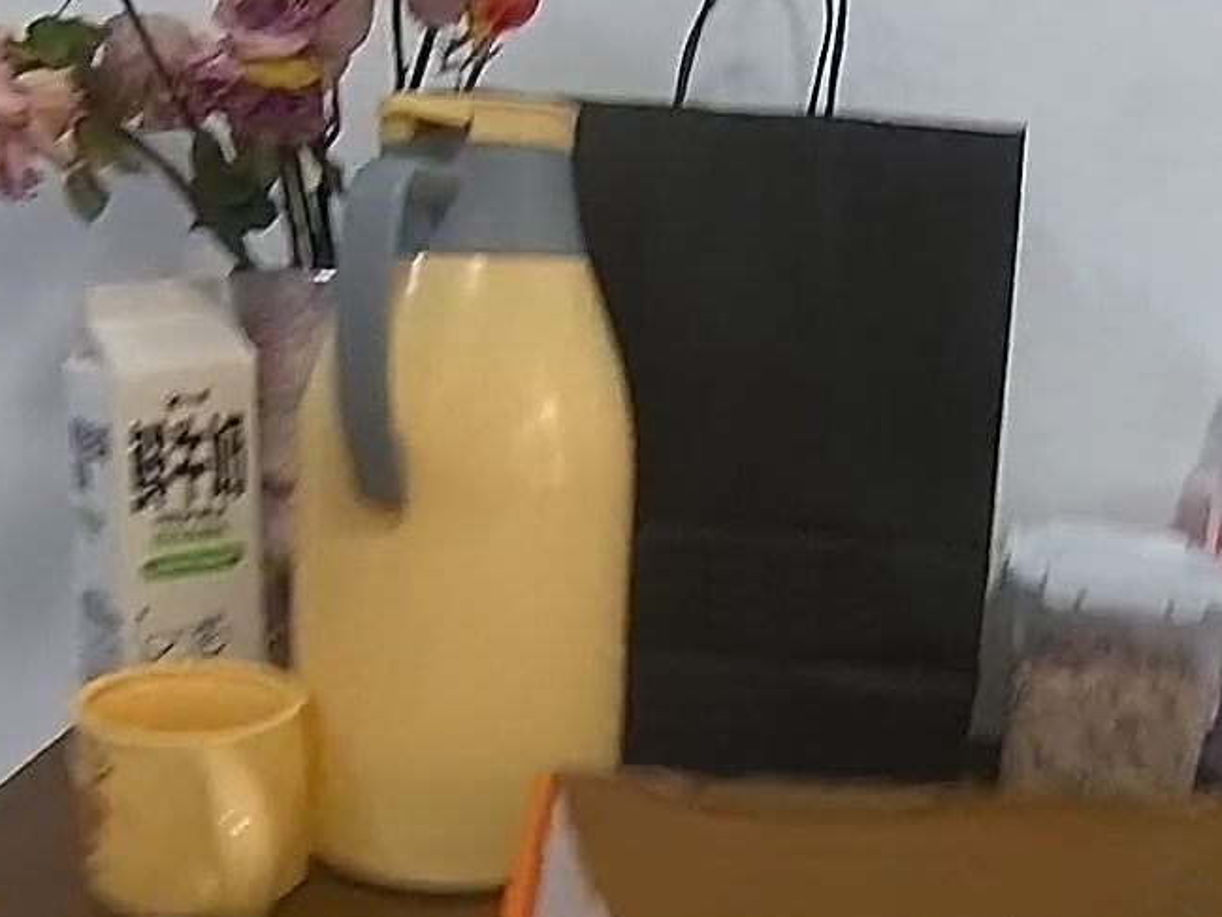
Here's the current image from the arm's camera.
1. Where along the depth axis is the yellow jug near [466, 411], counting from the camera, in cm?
51.1 centimetres
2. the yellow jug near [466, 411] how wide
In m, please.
0.132 metres
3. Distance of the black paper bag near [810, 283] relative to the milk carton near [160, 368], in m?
0.297 metres
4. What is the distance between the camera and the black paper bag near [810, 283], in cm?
63.4 centimetres
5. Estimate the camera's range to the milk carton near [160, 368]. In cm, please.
58.4 centimetres
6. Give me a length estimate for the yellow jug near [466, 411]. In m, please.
0.309 metres
